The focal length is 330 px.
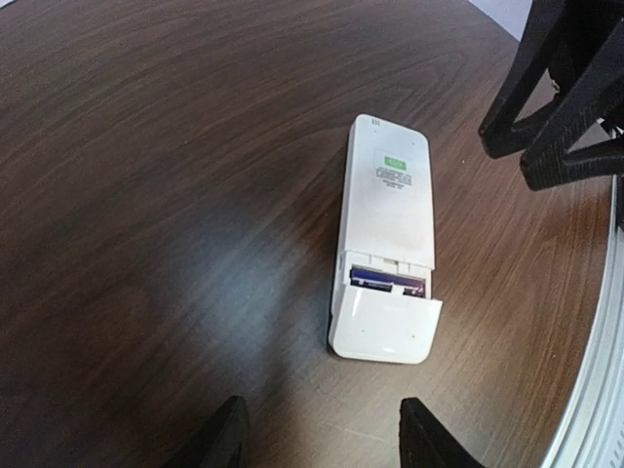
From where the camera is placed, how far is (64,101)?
0.567 ft

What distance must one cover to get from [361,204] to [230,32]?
0.652ft

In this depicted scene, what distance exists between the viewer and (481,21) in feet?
1.37

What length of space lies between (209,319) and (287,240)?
6.0cm

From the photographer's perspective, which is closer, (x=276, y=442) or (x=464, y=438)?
(x=276, y=442)

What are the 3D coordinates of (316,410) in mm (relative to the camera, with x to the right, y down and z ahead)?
(-2, 82, 148)

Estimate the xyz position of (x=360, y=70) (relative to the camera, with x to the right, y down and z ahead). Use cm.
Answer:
(3.5, -14.9, 25.5)

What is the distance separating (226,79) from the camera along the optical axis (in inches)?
8.40

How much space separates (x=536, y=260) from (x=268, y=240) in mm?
211

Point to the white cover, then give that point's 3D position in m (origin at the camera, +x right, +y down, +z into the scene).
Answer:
(384,328), at (0.031, 0.041, 0.154)

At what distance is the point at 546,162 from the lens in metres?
0.09

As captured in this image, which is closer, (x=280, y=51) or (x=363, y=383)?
(x=363, y=383)

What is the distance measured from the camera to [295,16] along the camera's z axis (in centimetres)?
27.0

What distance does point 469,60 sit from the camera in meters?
0.33

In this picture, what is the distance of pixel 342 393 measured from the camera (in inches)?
6.08

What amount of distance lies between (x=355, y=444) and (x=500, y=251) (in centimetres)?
16.8

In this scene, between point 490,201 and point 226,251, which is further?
point 490,201

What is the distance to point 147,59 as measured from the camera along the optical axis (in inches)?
8.04
